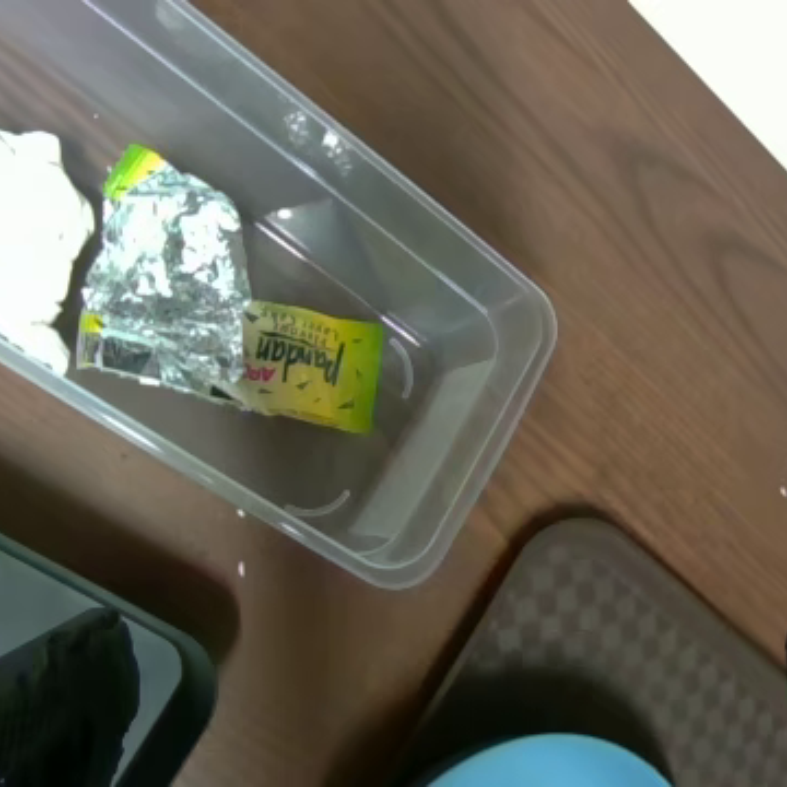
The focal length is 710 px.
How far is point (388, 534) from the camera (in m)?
0.29
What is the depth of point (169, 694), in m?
0.29
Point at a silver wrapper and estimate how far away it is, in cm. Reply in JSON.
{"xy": [169, 296], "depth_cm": 29.8}
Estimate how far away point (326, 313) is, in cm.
35.0
